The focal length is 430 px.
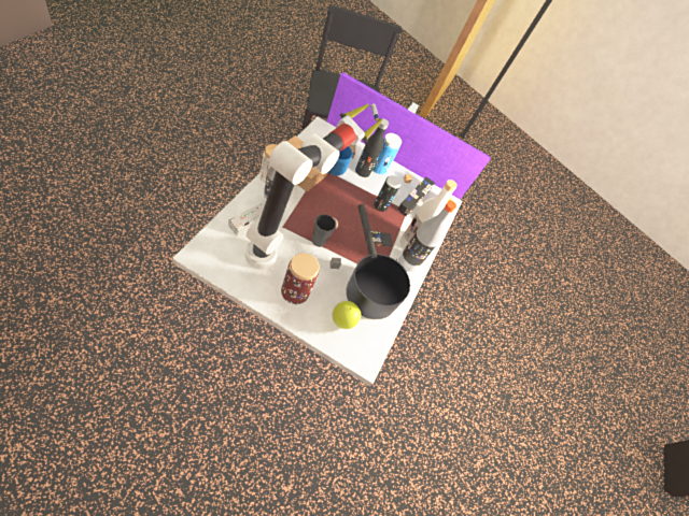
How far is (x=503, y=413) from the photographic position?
224.3 cm

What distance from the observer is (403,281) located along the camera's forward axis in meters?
1.27

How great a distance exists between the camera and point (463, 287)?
2.62 meters

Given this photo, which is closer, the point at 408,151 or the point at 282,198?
the point at 282,198

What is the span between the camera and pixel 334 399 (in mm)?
2044

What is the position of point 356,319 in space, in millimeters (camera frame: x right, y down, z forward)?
(34, 168, 1167)

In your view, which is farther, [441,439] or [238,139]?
[238,139]

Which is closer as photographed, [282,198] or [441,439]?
[282,198]

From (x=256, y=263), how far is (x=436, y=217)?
522 mm

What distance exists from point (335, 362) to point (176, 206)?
64.02 inches

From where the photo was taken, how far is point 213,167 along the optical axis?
2607 mm

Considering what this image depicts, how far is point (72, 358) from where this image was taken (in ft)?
6.03

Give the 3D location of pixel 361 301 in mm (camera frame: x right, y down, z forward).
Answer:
(46, 121, 1195)

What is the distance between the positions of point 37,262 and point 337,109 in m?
1.57

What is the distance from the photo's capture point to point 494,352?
7.984ft

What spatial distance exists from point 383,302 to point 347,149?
57.8 cm

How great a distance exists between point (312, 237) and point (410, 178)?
1.611 feet

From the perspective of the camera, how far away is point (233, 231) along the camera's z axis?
4.205ft

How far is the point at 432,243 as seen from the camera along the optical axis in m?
1.25

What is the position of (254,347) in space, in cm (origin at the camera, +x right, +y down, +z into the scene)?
(-43.5, 43.5, 207.5)

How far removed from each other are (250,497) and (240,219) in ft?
3.88

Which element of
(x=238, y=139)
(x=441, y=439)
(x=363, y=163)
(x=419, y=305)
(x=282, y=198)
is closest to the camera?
(x=282, y=198)

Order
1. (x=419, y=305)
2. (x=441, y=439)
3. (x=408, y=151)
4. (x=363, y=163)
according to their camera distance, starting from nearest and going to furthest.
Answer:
(x=363, y=163)
(x=408, y=151)
(x=441, y=439)
(x=419, y=305)
